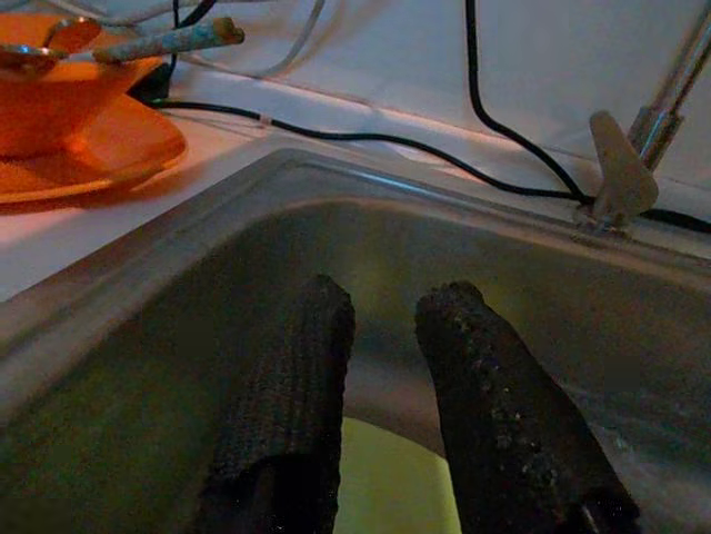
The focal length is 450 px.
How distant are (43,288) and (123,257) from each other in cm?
3.4

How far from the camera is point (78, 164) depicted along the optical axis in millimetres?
253

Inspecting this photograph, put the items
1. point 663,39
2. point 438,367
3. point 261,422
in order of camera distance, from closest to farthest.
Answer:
point 261,422, point 438,367, point 663,39

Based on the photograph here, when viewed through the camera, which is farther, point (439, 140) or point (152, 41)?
point (439, 140)

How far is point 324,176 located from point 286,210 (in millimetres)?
62

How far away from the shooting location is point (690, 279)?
0.993 feet

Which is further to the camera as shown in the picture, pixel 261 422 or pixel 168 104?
pixel 168 104

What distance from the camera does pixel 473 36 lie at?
0.943ft

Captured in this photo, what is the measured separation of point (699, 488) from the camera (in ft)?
1.087

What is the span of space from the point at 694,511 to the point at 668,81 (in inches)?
12.12

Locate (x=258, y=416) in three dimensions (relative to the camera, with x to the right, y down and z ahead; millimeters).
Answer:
(-13, 22, 62)

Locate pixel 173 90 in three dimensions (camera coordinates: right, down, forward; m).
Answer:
(-0.166, -0.160, 0.414)

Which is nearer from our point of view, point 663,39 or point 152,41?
point 152,41

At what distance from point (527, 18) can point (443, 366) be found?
0.332 metres

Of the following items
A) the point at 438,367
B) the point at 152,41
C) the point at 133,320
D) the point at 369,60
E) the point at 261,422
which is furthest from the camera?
the point at 369,60

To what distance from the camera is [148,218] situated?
23.0 cm

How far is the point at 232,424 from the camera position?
0.063 metres

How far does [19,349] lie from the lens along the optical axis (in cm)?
14.1

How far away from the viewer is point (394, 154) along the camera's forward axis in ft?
1.279

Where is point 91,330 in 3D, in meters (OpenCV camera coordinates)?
(-0.091, 0.024, 0.155)

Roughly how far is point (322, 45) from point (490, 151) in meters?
0.168

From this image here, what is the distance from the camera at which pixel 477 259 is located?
32.3 cm

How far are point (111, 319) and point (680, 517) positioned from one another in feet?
1.314
